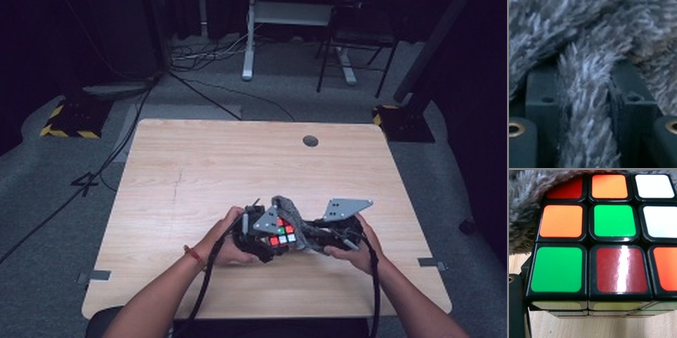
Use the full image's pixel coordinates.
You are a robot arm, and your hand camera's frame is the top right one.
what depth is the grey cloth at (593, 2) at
About 83 mm.

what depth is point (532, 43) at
About 82 mm.

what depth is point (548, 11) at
About 81 mm.

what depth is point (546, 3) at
About 81 mm.

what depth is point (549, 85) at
About 80 mm.

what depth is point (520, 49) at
About 80 mm.

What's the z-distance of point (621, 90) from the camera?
About 80 mm.

